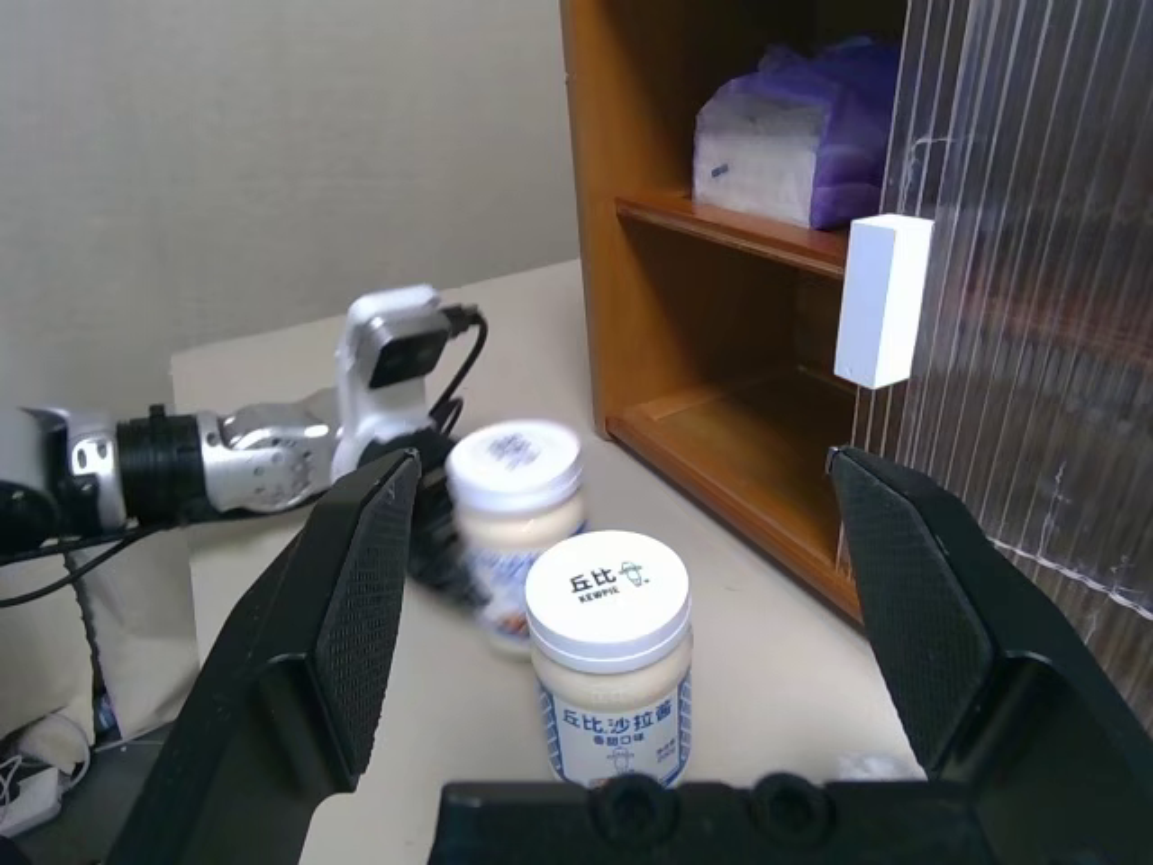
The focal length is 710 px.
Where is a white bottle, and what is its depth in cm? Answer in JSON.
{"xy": [606, 593], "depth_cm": 23.4}
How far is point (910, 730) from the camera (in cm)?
8.2
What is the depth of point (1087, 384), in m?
0.209
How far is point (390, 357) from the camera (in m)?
0.329
